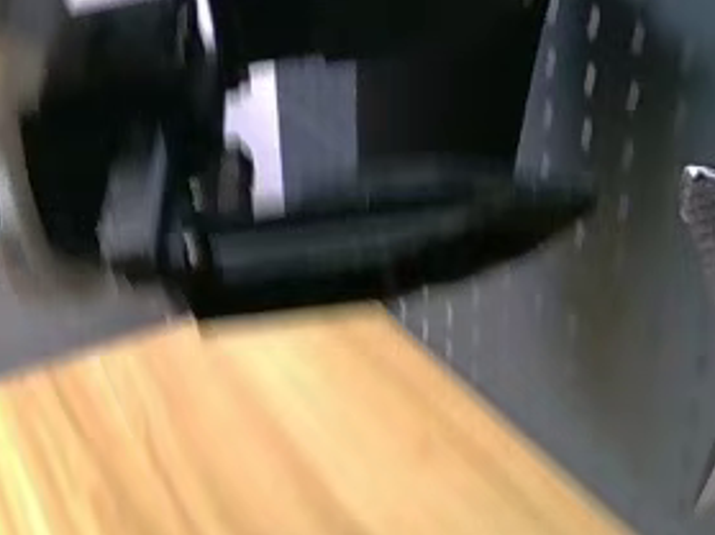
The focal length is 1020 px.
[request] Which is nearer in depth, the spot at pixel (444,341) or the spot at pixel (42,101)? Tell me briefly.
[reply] the spot at pixel (42,101)
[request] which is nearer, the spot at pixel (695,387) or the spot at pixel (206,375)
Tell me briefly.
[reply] The spot at pixel (695,387), it seems.
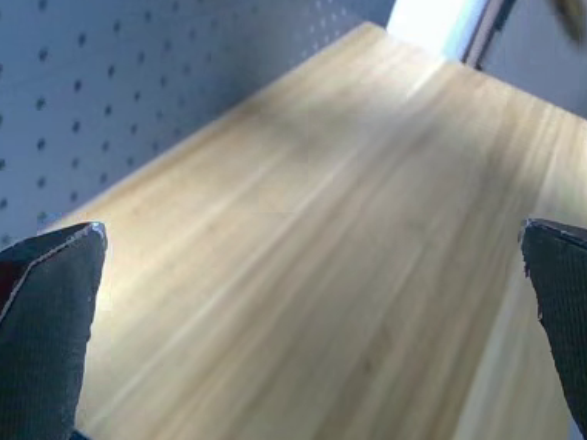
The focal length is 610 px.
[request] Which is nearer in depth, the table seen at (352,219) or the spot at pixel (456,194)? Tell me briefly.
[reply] the table seen at (352,219)
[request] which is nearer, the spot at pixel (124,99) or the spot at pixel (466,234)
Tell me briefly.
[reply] The spot at pixel (124,99), it seems.
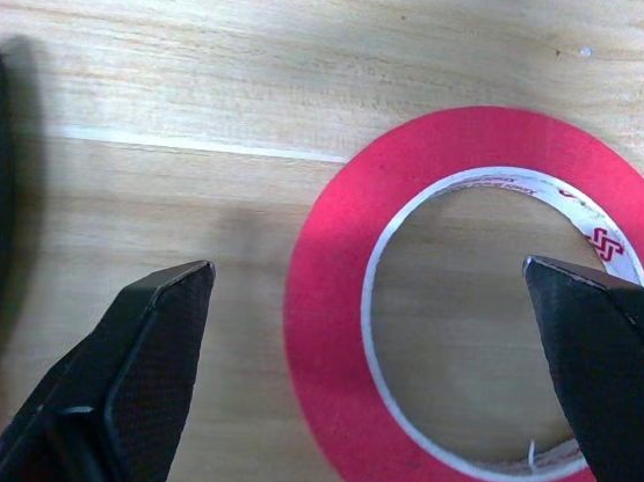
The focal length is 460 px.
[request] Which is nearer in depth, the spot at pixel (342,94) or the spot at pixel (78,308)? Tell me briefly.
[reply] the spot at pixel (78,308)
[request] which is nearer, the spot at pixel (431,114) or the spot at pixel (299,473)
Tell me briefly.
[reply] The spot at pixel (299,473), it seems.
